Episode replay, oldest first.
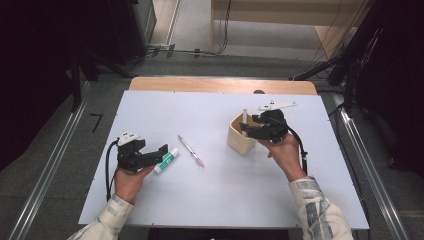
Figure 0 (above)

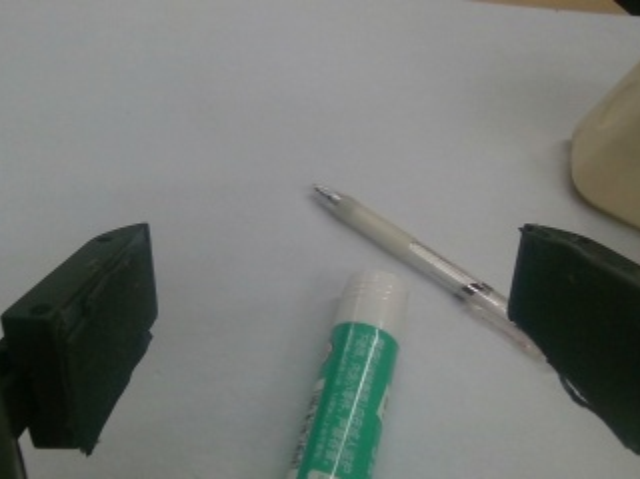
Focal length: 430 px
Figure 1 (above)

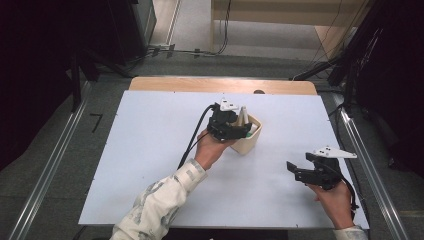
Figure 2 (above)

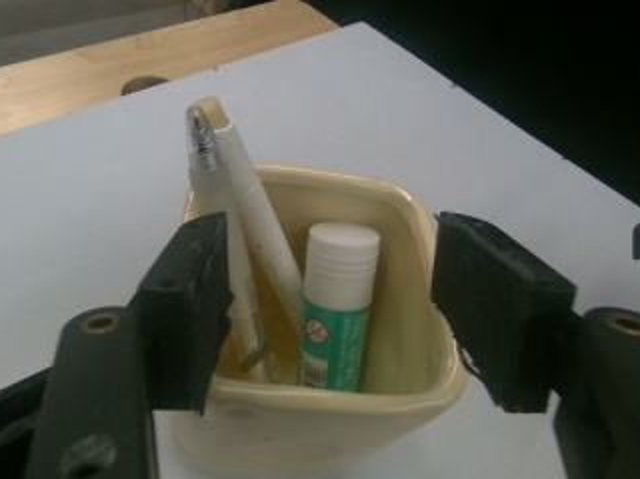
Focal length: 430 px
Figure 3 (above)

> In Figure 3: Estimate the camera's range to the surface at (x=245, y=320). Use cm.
Estimated at 14.5cm.
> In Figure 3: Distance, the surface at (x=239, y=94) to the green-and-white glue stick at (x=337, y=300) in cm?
Straight line: 24.8cm.
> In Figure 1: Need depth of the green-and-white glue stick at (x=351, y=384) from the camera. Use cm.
Looks like 14.0cm.
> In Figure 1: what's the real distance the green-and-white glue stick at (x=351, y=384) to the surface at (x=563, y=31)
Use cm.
They're about 45.6cm apart.
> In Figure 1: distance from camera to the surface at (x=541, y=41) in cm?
The camera is 41.2cm from the surface at (x=541, y=41).
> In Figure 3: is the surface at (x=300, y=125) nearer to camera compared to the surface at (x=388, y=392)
nope
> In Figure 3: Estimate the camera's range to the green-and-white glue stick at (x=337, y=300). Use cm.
The green-and-white glue stick at (x=337, y=300) sits about 15.3cm away.
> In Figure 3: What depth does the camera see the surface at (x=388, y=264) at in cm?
Somewhere near 16.6cm.
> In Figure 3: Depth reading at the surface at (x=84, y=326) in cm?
That's 6.8cm.
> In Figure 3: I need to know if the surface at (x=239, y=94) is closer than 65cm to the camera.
yep
